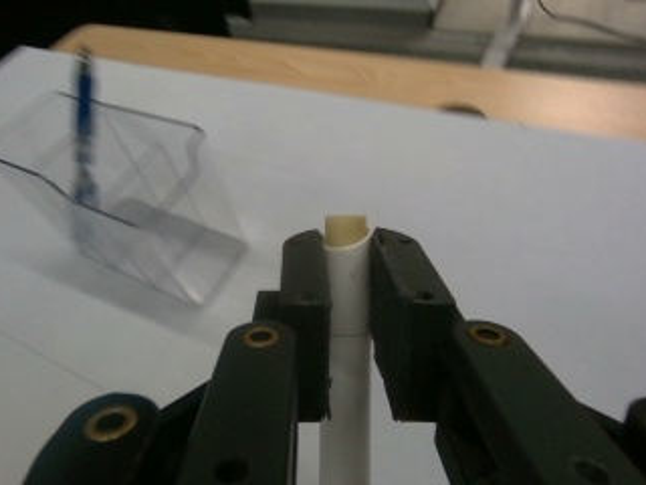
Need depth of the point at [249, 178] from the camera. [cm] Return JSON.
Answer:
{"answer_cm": 34.8}
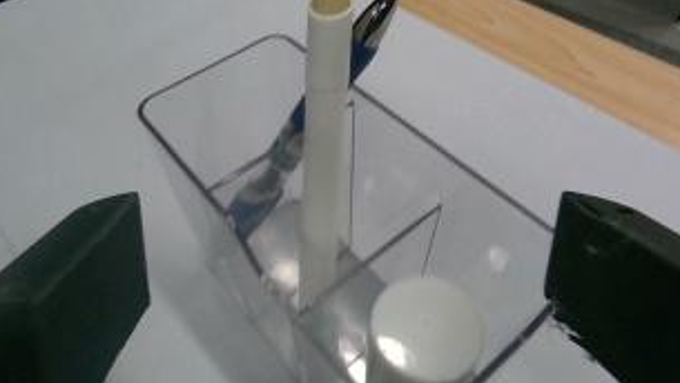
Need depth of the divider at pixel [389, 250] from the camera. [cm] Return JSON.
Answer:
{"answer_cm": 14.9}
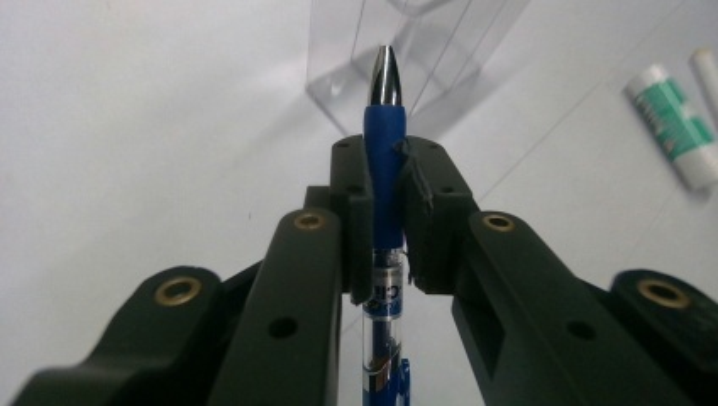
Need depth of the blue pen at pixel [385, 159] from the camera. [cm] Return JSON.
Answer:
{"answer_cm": 9.8}
